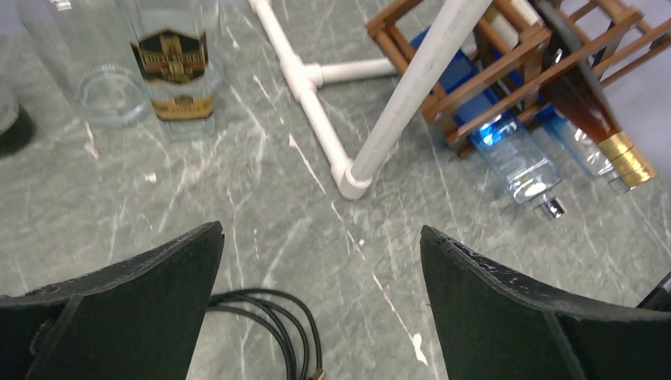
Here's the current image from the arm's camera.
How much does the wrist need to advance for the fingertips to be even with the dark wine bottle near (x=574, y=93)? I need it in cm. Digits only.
28
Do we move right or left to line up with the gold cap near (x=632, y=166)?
right
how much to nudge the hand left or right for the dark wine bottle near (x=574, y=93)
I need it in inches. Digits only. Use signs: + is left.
-12
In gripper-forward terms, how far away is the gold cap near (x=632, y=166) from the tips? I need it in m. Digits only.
0.19
